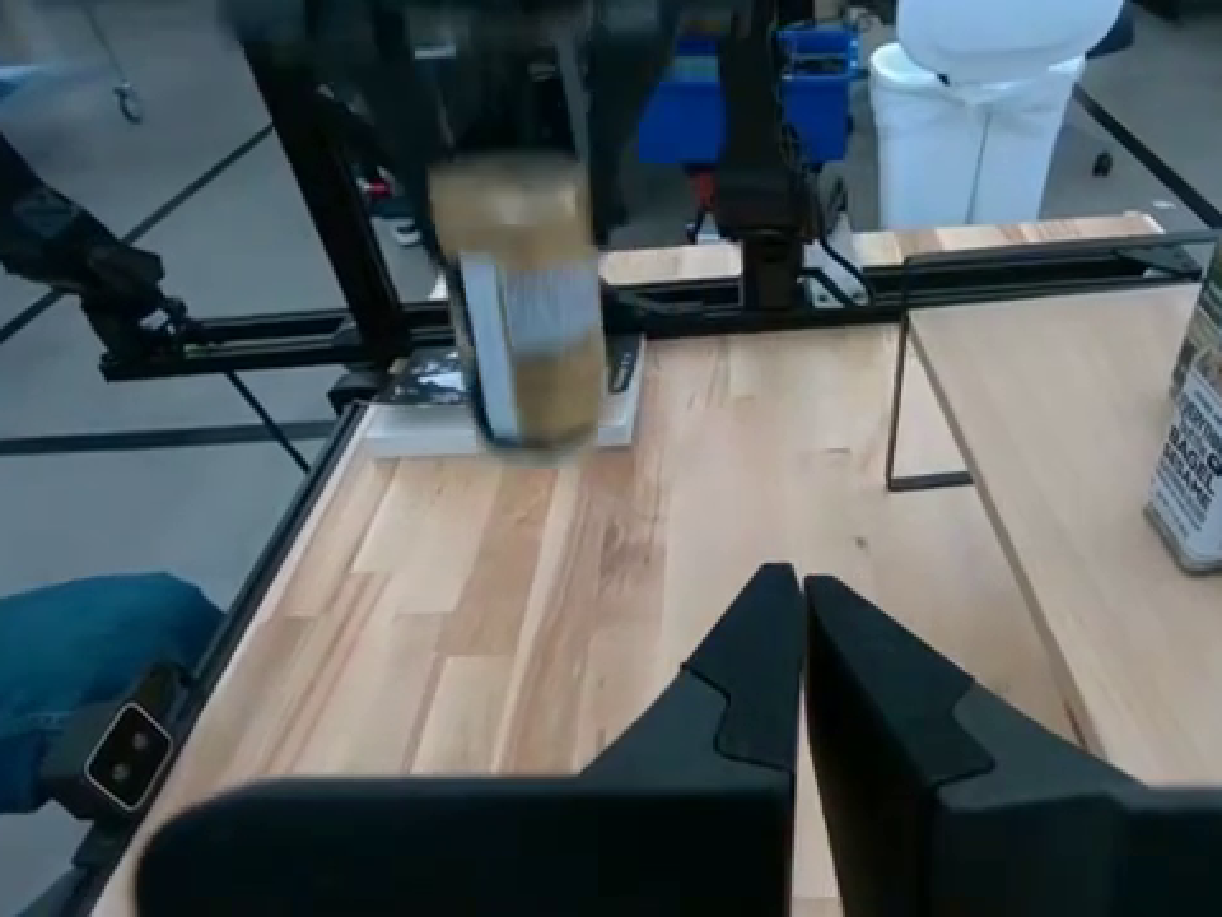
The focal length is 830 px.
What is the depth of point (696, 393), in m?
0.690
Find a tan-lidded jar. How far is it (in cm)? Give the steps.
Pixel: (512, 194)
Edges: (504, 156), (546, 456)
Apparent size = √((546 - 504)² + (456 - 156)²) = 303 px
True size ≈ 11.4 cm
Distance from the camera = focal length × true size / apparent size = 830 × 11.4 / 303 = 31.2 cm
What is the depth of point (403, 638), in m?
0.516
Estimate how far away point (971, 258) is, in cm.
79.4
